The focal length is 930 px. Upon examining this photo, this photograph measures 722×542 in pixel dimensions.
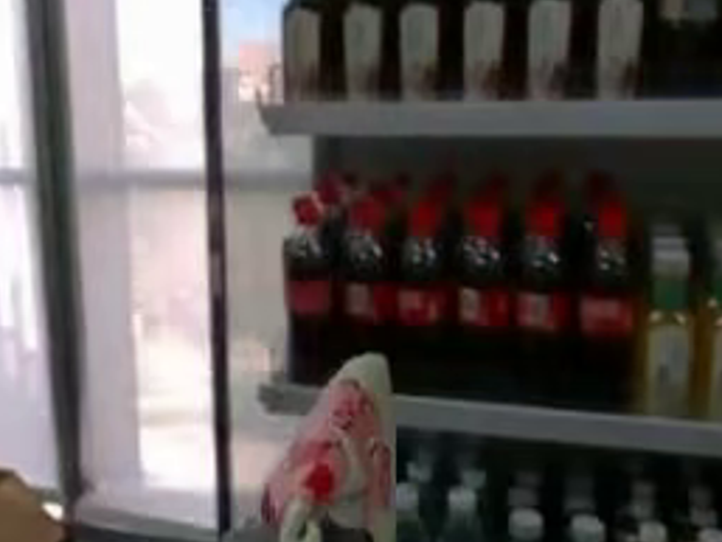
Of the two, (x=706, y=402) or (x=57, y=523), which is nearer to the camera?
(x=706, y=402)

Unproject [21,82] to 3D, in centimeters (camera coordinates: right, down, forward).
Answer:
(-73.9, -40.9, 193.8)

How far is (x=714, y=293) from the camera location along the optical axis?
43.54 inches

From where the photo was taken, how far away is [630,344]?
3.695ft

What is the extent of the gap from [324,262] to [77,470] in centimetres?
119.6

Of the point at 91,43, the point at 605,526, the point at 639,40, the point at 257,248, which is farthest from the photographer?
the point at 91,43

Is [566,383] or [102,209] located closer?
[566,383]

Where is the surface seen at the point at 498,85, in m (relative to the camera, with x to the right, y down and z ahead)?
(0.158, -0.219, 1.134)

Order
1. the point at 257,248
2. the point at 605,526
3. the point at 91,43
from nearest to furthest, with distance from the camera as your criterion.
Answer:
the point at 605,526 → the point at 257,248 → the point at 91,43

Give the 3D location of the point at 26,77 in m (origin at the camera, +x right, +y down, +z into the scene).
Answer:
(-0.720, -0.416, 1.920)

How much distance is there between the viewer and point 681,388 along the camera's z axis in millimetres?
1110

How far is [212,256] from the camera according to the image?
1093mm

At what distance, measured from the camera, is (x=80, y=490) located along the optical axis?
2.096 m

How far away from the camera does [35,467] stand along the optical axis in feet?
6.962

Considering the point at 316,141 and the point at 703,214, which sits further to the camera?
the point at 316,141

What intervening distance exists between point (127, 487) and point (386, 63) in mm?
1331

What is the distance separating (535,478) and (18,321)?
1298 millimetres

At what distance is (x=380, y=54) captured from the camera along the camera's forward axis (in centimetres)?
114.7

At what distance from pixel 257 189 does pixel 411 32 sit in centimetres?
43.5

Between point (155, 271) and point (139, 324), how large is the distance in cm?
13.3

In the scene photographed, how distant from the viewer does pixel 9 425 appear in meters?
2.113

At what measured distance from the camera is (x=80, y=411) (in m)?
2.048

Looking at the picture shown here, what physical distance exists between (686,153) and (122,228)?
1144 millimetres
